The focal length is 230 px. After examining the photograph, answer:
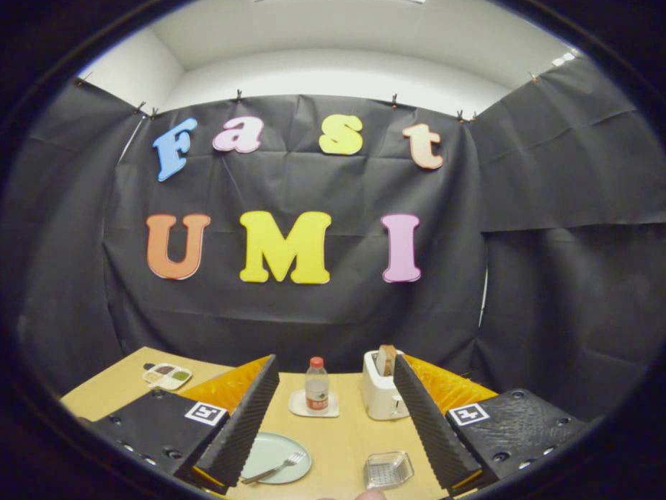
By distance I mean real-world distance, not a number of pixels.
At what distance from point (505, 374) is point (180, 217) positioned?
1455 millimetres

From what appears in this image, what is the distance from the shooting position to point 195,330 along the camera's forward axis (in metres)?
0.78

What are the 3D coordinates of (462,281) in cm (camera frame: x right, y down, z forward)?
(51.2, 14.2, 81.2)

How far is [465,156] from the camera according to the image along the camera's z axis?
33.62 inches

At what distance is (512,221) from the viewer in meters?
0.66

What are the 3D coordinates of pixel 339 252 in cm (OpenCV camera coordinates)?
(2.2, 1.2, 83.5)

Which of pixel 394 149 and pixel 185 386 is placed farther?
pixel 394 149

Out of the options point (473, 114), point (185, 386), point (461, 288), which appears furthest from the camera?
point (473, 114)

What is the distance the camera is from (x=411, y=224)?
2.759 feet

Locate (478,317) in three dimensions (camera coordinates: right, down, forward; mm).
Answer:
(606, 318, 789)

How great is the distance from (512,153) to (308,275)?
3.207ft

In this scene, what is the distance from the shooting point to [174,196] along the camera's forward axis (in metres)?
0.80

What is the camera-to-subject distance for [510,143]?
612 millimetres

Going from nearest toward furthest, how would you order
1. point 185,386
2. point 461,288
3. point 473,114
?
point 185,386, point 461,288, point 473,114

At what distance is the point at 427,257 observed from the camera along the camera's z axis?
2.767 feet

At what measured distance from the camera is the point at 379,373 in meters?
0.50

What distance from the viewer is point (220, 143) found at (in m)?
0.83

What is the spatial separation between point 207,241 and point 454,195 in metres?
1.01

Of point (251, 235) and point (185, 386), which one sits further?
point (251, 235)

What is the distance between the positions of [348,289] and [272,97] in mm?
1072

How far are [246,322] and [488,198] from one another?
1.13 m

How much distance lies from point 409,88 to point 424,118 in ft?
1.01
